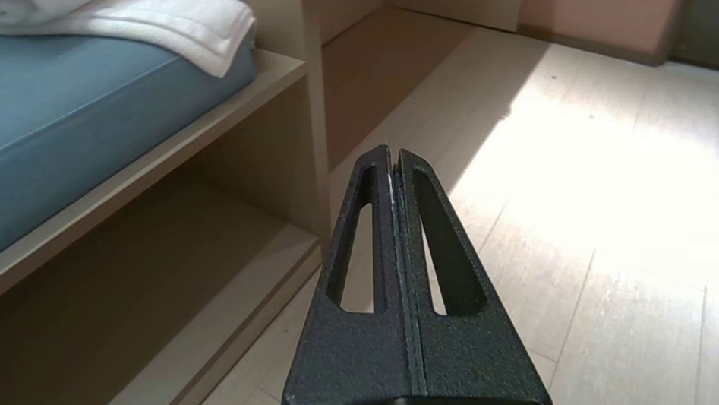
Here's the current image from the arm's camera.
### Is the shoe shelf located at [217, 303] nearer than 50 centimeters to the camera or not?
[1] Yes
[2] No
[2] No

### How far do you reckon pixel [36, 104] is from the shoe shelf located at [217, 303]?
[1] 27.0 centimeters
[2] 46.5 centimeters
[2] 46.5 centimeters

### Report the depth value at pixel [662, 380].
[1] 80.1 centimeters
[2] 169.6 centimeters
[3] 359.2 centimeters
[1] 80.1 centimeters

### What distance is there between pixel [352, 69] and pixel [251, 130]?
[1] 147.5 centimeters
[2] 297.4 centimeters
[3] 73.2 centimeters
[3] 73.2 centimeters

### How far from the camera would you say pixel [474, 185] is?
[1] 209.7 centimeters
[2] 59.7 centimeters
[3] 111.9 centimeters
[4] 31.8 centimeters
[3] 111.9 centimeters

